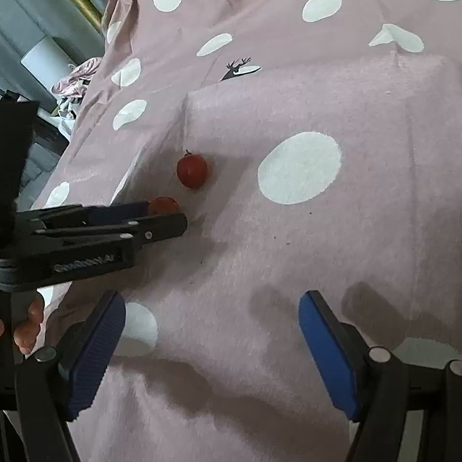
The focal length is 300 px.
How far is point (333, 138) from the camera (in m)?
0.215
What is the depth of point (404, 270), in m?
0.127
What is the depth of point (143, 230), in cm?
19.7
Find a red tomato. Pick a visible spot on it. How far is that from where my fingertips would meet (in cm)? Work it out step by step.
Where the fingertips would meet: pixel (217, 300), depth ≈ 12.9 cm
Red tomato: pixel (192, 167), depth ≈ 25.8 cm
Ahead = object depth - fingertip depth = 25.8 - 12.9 = 12.9 cm
Right of the fingertips ≈ -2.1 cm
Down from the fingertips ≈ -8.1 cm
Distance = √(ahead² + right² + down²) = √(12.9² + (-2.1)² + (-8.1)²) = 15.4 cm
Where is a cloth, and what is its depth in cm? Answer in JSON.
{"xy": [346, 62], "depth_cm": 21.5}
